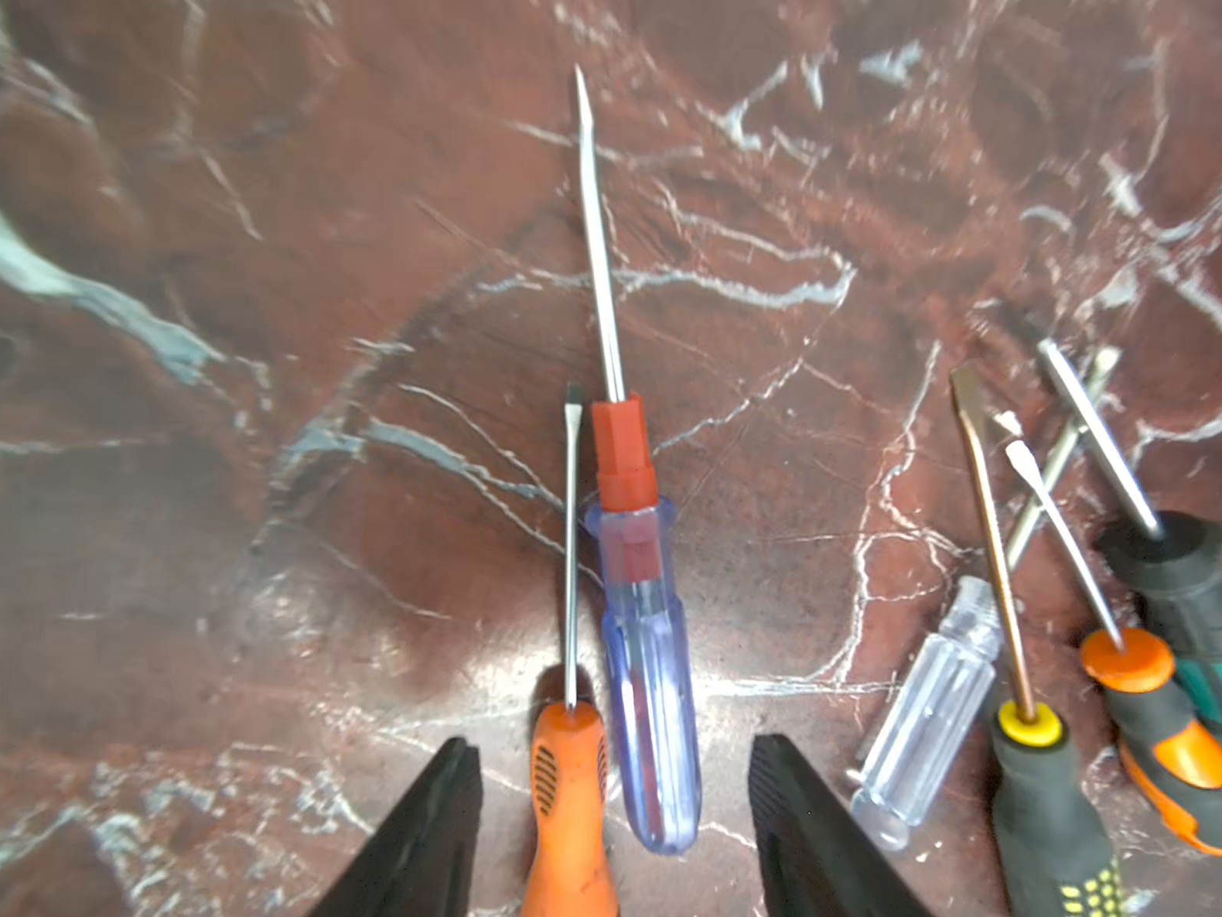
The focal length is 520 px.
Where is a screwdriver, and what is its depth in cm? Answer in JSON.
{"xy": [643, 627], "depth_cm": 12.3}
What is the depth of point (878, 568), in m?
0.148
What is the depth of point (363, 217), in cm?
11.0
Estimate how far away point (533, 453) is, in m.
0.124
